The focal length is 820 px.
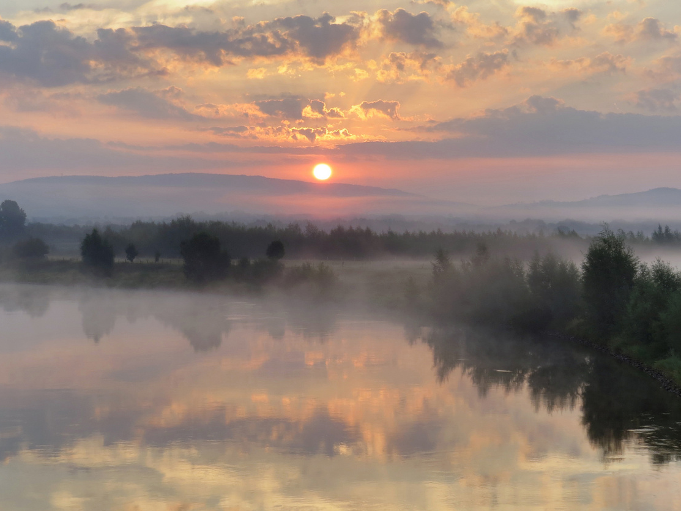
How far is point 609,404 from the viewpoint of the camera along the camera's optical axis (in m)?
39.3

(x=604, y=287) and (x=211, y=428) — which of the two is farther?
(x=604, y=287)

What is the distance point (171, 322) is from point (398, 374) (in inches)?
1346

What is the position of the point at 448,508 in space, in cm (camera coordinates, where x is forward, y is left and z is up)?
(2287, -302, -707)

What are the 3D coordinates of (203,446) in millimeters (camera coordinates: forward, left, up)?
(29747, 5013, -6988)

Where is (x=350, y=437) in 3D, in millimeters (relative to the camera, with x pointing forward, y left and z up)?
(31473, -399, -6990)

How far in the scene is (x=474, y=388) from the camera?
4370 centimetres

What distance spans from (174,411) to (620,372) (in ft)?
88.5

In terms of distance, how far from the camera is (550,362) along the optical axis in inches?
2104

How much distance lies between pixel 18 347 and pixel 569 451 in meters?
42.2

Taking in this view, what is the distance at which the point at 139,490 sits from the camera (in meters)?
24.1

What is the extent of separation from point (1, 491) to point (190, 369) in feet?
80.5

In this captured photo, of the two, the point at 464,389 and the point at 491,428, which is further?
the point at 464,389

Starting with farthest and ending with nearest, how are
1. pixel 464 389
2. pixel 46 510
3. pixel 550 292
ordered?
pixel 550 292 > pixel 464 389 > pixel 46 510

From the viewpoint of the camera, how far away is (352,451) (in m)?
29.3

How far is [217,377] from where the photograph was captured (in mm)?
45421

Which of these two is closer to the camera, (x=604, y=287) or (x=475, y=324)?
(x=604, y=287)

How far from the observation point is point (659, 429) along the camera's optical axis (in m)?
33.8

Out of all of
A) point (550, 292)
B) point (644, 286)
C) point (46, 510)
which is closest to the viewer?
point (46, 510)

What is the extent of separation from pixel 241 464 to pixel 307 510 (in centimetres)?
522

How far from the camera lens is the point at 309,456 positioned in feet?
93.7

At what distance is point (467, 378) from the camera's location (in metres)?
46.7

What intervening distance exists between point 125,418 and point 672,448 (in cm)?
2161
